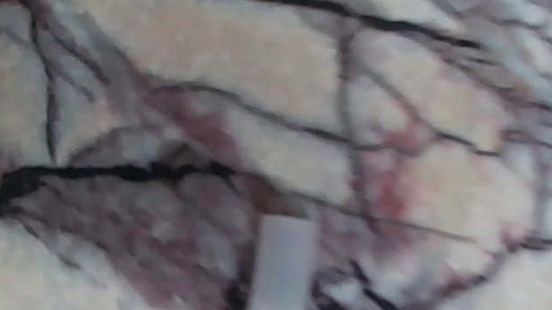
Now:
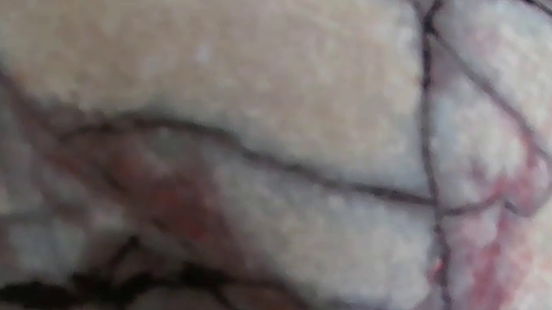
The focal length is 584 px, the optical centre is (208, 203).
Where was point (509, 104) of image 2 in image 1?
[395, 91]
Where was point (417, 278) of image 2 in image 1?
[342, 185]
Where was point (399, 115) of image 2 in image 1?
[327, 93]
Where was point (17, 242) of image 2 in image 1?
[123, 143]
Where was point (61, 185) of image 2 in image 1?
[150, 114]
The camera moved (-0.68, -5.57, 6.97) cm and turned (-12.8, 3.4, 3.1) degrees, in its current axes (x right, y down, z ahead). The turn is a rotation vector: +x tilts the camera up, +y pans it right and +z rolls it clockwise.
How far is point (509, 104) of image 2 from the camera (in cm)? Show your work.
In image 1: (395, 91)
Lens distortion: too large to triangulate
Depth ≈ 8.6 cm
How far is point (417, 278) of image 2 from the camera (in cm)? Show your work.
In image 1: (342, 185)
Lens distortion: too large to triangulate
Depth ≈ 9.0 cm
